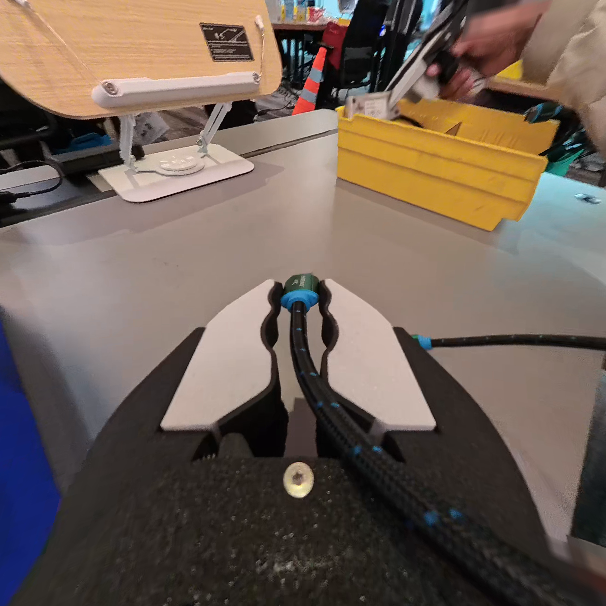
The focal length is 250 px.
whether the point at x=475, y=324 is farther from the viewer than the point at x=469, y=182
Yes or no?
no
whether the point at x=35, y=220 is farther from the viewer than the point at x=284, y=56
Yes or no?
no
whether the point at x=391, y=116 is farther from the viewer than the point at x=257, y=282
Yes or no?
yes
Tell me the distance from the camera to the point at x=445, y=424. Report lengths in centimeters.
It's roughly 6.2 cm from the lens.
